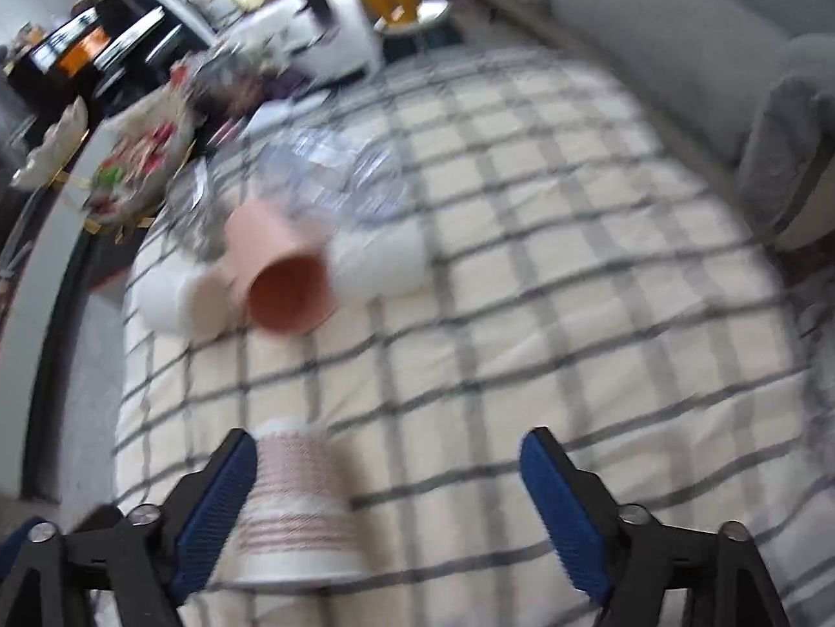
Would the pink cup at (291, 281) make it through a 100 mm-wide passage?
yes
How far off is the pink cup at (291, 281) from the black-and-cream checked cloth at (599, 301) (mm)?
213 mm
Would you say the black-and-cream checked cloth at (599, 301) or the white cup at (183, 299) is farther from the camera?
the white cup
